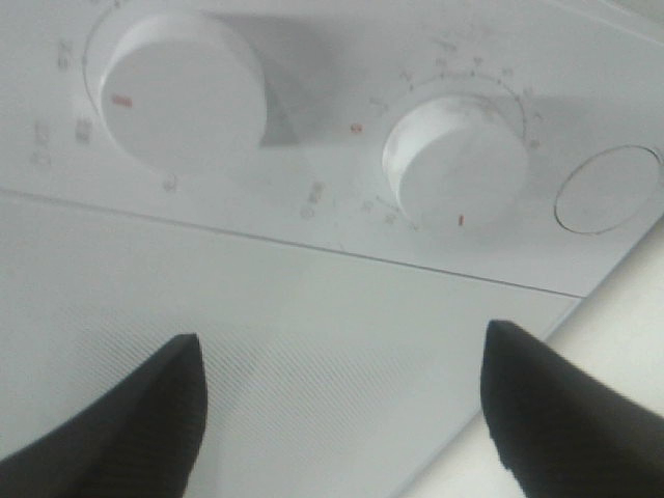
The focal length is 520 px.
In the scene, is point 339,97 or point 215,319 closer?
point 339,97

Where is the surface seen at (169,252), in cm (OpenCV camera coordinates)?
(-5.3, 0.7, 16.8)

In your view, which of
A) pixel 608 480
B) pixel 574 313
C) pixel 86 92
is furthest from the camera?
pixel 574 313

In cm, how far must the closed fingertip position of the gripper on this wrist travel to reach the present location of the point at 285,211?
5.8

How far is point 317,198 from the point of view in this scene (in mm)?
161

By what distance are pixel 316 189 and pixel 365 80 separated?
37 millimetres

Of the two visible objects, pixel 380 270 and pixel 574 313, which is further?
pixel 574 313

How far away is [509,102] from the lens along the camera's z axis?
14.8cm

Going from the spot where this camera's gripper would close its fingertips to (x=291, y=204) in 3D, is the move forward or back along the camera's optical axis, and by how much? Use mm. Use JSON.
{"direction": "forward", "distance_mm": 41}

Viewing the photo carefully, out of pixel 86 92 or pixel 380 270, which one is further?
pixel 380 270

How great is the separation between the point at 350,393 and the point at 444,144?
138 mm

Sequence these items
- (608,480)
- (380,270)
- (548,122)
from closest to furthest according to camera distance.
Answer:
(608,480) → (548,122) → (380,270)

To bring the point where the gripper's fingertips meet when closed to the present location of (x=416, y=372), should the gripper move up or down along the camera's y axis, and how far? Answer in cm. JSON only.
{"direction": "down", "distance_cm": 3.2}

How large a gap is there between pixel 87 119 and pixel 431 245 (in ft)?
0.369

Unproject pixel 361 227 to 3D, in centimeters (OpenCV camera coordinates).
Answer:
(1.0, -0.1, 17.1)

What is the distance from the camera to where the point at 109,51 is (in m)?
0.124

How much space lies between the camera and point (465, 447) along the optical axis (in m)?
0.262

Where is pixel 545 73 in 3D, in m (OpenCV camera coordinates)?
(0.058, -0.043, 0.144)

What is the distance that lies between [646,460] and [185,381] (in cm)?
7.9

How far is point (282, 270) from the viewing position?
18.0 centimetres

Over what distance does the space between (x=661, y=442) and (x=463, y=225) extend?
92 millimetres

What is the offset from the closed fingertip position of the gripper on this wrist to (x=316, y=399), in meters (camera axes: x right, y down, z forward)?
(-0.007, 0.044, 0.111)

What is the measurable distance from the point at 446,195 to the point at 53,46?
0.346 ft

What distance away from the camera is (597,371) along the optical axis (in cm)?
20.9

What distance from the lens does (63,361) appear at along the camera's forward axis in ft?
0.620

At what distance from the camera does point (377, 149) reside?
0.152m

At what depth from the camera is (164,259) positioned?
17.0 centimetres
